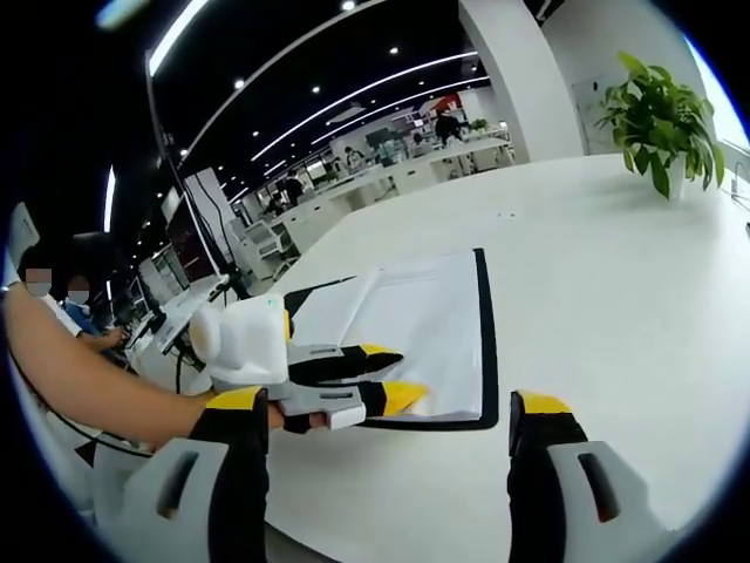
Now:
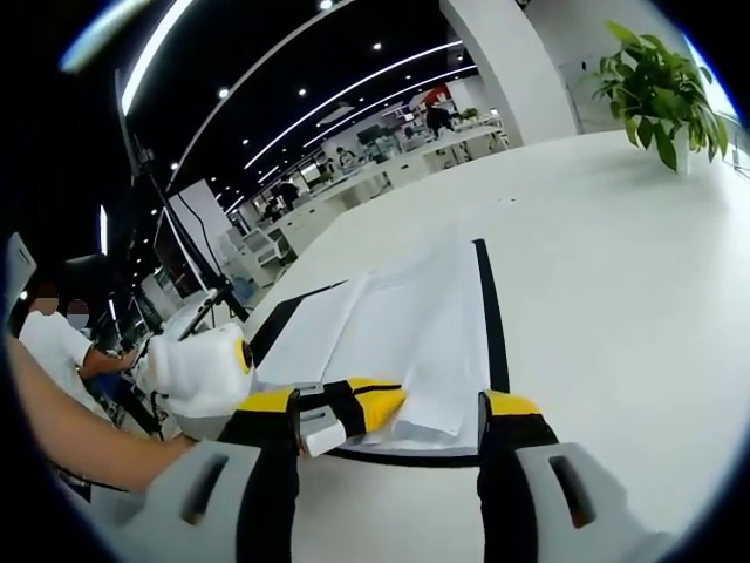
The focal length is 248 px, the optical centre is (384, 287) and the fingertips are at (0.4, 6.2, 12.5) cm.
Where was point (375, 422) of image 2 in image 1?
[393, 409]
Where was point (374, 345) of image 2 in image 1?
[383, 334]
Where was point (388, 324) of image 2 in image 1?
[396, 317]
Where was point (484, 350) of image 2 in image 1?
[479, 345]
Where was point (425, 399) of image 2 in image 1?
[435, 388]
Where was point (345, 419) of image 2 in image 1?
[366, 402]
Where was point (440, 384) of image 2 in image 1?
[444, 375]
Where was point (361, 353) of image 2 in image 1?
[370, 342]
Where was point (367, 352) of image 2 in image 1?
[376, 341]
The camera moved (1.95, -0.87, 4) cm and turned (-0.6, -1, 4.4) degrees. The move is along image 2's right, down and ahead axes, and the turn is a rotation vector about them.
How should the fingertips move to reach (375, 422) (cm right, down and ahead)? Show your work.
Same point in image 1: (393, 409)
Lens distortion: too large to triangulate
Depth ≈ 17.0 cm
Right of the camera ≈ -0.7 cm
Down from the camera ≈ 10.4 cm
Offset = (right, down, depth) - fingertips = (-0.7, 10.4, 17.0) - (0.4, 6.2, 12.5) = (-1.1, 4.2, 4.5) cm
Between the fingers? no
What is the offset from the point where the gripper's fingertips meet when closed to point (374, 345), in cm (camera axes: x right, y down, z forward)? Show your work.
Same point in image 1: (383, 334)
Lens distortion: small
Without the rotation = (383, 334) rotated by (0.6, 1, -4.4) degrees = (391, 331)
Parallax in x = 391 - 374 = 17 px
Pixels from centre = 391 - 384 = 7 px
Depth = (focal length · move right - pixels from centre · move ahead) / parallax = (248 · 1.95 - 7 · 4) / 17 = (483.6 - 28) / 17 = 455.6 / 17 = 26.8 cm
Right of the camera = (x - centre x) · depth / focal length = (374 - 384) · 26.8 / 248 = -1.1 cm
Down from the camera = (y - centre y) · depth / focal length = (345 - 287) · 26.8 / 248 = 6.3 cm
Offset = (right, down, depth) - fingertips = (-1.1, 6.3, 26.8) - (0.4, 6.2, 12.5) = (-1.5, 0.1, 14.3) cm
Between the fingers? no
